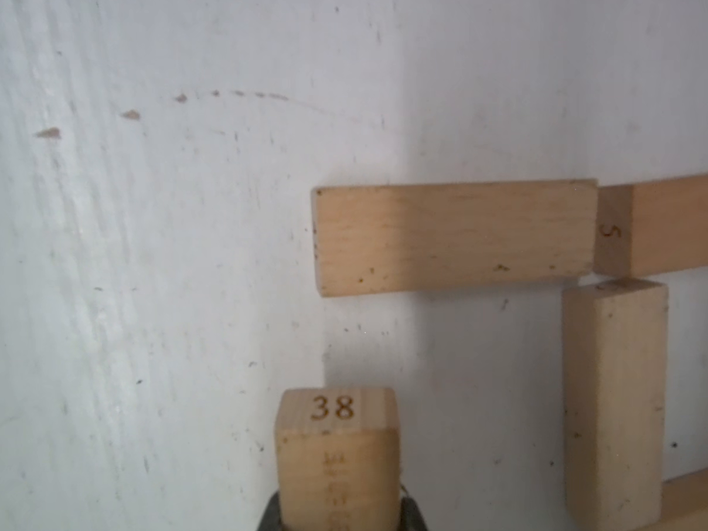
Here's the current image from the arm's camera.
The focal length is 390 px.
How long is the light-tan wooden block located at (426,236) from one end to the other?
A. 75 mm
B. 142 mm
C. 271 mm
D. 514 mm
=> A
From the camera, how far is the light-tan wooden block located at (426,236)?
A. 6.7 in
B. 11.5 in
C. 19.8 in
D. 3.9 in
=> D
